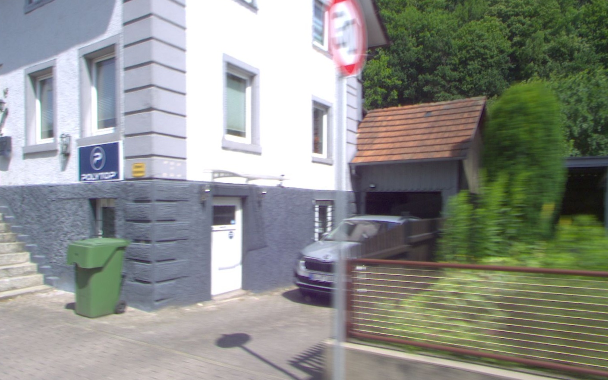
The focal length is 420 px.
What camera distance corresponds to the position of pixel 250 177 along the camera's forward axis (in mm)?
8022

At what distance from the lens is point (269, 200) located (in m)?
8.80

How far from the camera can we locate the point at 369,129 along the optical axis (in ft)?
45.4

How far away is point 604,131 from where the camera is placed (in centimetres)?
2309

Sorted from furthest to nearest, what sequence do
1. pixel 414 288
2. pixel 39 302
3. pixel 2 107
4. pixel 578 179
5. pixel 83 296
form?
pixel 578 179 → pixel 2 107 → pixel 39 302 → pixel 83 296 → pixel 414 288

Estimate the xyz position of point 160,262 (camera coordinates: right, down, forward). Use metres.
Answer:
(-2.19, 1.06, 6.27)

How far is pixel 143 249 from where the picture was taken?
6268 mm

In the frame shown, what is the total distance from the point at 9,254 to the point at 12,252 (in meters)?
0.16

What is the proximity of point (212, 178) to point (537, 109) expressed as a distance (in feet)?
16.1

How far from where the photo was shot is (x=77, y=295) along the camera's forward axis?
19.0 ft

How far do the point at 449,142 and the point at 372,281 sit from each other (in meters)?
8.69

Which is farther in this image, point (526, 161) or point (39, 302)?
point (39, 302)

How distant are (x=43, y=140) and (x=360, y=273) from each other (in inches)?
295

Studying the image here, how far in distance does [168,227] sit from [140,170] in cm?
96

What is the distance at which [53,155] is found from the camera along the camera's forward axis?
7.75 metres

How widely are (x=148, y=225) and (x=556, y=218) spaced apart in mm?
5257

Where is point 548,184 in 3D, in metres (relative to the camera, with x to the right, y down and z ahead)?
(2.53, -0.05, 4.63)

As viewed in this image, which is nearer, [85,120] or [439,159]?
[85,120]

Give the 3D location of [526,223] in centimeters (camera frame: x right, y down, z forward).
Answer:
(234, 35, 465)

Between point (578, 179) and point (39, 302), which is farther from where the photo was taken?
point (578, 179)

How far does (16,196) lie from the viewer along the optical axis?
8.33m

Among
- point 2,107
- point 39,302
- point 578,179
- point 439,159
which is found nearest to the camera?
point 39,302

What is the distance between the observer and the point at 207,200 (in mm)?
7184
